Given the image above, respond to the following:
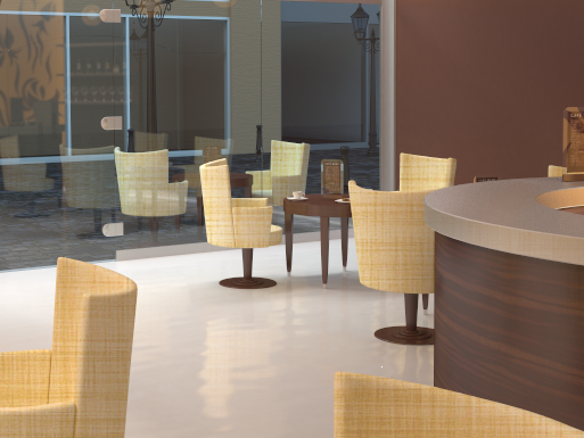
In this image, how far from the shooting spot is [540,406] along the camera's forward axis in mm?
4037

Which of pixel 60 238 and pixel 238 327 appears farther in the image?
pixel 60 238

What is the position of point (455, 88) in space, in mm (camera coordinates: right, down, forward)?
(1634, -1319, 10288)

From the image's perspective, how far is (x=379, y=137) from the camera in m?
11.1

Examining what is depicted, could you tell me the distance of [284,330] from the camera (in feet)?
22.6

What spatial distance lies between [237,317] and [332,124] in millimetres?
3950

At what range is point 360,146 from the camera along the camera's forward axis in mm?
10948

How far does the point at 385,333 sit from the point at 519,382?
2.72 metres

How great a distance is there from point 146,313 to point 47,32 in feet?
9.79

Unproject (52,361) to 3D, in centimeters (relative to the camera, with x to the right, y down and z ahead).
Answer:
(-88, 53, 371)

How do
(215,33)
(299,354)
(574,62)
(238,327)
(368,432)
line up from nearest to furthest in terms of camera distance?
(368,432) < (299,354) < (238,327) < (574,62) < (215,33)

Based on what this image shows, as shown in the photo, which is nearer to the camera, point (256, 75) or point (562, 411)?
point (562, 411)

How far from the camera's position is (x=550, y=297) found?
395 centimetres

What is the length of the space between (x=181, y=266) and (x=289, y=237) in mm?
1119

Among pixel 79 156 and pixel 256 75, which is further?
pixel 256 75

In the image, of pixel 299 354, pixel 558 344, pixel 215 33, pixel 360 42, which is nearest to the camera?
pixel 558 344

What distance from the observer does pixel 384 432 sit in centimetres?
229

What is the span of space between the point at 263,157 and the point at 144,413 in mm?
5381

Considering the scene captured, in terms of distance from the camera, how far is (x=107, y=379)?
3213 mm

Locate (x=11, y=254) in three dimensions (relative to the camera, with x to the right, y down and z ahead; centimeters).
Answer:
(-249, 32, 884)

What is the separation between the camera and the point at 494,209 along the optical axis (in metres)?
4.54

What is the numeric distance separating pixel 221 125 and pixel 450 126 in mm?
2331

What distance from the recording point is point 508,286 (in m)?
4.12
